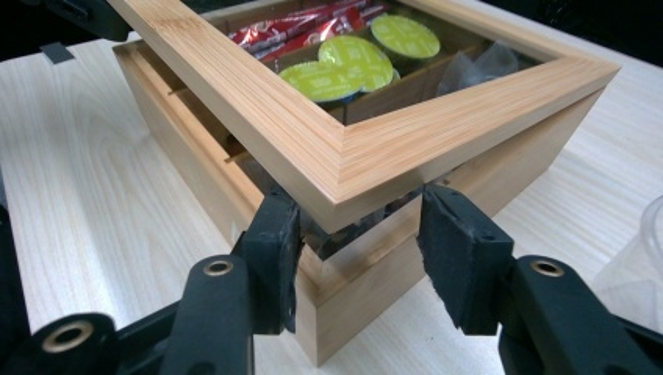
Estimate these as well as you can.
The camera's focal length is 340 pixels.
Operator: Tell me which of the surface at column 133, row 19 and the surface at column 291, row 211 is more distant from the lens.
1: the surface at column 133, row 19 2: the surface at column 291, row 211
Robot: 1: the surface at column 133, row 19
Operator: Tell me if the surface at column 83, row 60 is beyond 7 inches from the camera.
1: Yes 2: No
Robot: 1: Yes
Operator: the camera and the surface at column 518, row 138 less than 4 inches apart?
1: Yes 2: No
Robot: 2: No
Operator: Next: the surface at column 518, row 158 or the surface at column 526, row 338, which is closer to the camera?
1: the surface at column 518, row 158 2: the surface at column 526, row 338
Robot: 2: the surface at column 526, row 338
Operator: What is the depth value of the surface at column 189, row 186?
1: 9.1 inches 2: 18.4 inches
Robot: 1: 9.1 inches
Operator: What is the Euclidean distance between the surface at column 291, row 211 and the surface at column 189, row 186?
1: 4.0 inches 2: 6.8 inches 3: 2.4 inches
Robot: 2: 6.8 inches
